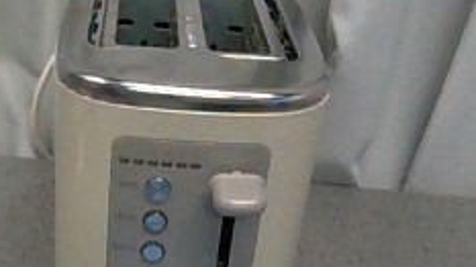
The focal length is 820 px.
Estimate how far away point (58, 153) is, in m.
0.471
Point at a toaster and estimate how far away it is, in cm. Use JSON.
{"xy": [188, 78], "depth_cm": 42.1}
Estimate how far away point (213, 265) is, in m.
0.475
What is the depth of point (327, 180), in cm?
72.2
